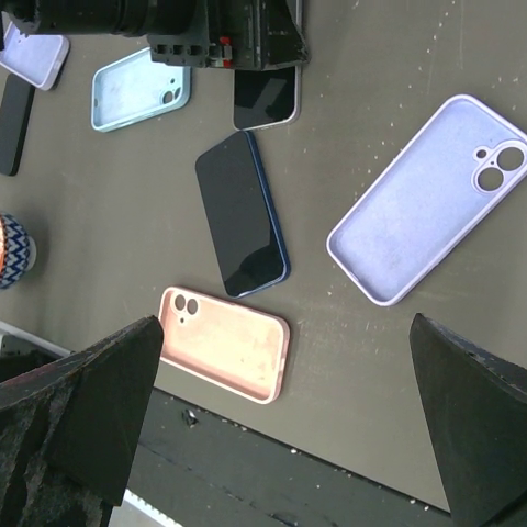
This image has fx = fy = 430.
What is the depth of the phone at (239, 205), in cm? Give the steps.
Real span ≈ 14.7 cm
Edge pixels: (223, 141), (260, 288)
Apparent span = sqrt((260 - 223)^2 + (288 - 141)^2) = 152 px
Distance = focal length * real span / apparent span = 430 * 14.7 / 152 = 41.6 cm
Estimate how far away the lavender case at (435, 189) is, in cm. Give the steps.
Real span ≈ 15.4 cm
Edge pixels: (349, 276), (505, 120)
Apparent span = sqrt((505 - 349)^2 + (276 - 120)^2) = 221 px
Distance = focal length * real span / apparent span = 430 * 15.4 / 221 = 30.0 cm
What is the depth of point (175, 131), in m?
0.455
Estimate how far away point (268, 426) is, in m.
0.376
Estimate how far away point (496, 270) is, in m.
0.289
